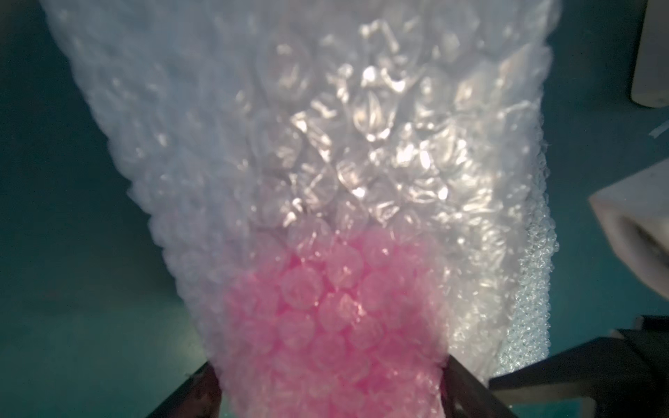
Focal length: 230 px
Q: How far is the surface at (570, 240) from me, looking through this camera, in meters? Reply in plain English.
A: The z-distance from the camera to the surface at (570, 240) is 0.203 meters.
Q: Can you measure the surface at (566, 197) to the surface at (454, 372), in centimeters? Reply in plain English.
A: The real-world distance between the surface at (566, 197) and the surface at (454, 372) is approximately 20.0 centimeters.
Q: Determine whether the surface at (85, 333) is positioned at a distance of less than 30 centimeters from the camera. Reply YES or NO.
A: YES
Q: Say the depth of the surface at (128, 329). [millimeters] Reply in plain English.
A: In this image, the depth of the surface at (128, 329) is roughly 124 millimeters.
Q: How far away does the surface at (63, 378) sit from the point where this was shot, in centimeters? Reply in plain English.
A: The depth of the surface at (63, 378) is 12.0 centimeters.
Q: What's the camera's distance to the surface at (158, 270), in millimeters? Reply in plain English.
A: The z-distance from the camera to the surface at (158, 270) is 123 millimeters.
